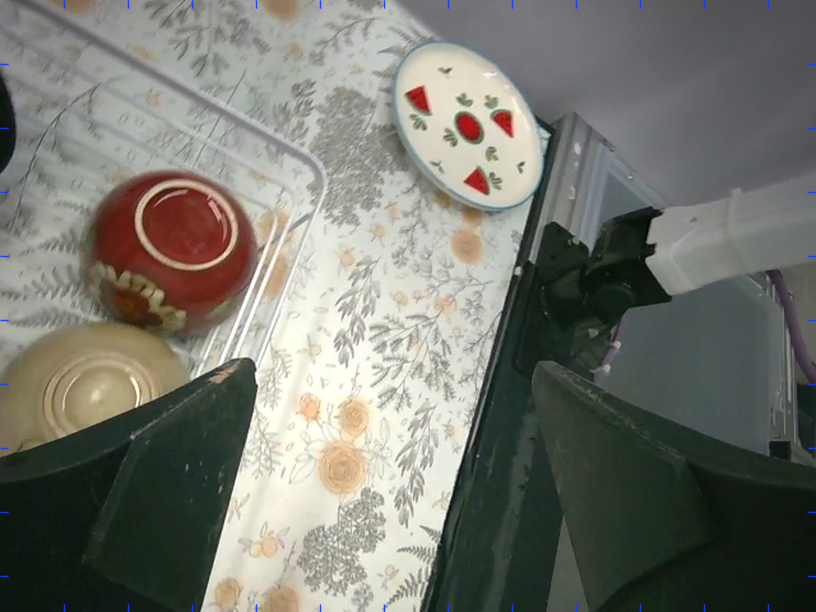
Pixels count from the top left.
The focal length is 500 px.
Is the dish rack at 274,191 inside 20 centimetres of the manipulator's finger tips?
no
